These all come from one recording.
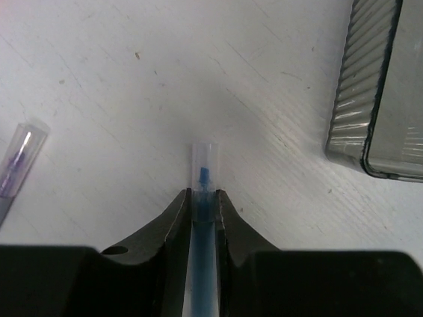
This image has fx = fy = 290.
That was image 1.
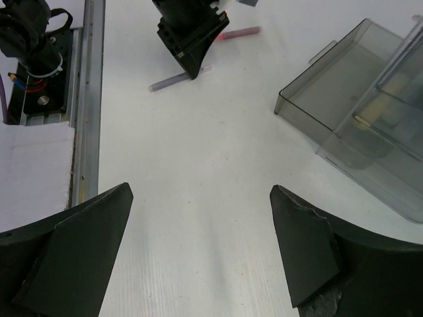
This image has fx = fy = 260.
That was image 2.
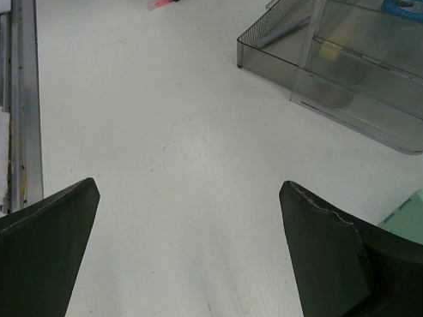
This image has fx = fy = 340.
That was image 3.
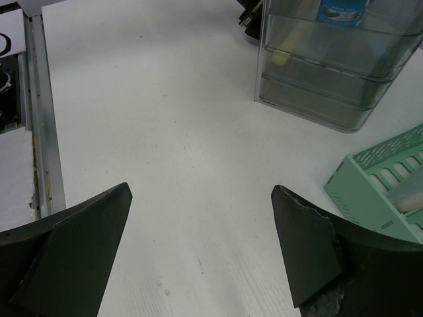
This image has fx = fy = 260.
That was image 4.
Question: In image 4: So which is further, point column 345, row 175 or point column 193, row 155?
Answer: Point column 193, row 155.

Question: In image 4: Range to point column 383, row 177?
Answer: 14.4 inches.

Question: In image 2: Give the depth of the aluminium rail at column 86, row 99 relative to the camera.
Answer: 18.5 inches.

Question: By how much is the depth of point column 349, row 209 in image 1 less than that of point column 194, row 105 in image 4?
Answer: 12.7 inches.

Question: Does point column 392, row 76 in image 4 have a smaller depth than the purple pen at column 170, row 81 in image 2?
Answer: Yes.

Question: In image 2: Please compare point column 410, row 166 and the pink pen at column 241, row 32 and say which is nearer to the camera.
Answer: Point column 410, row 166.

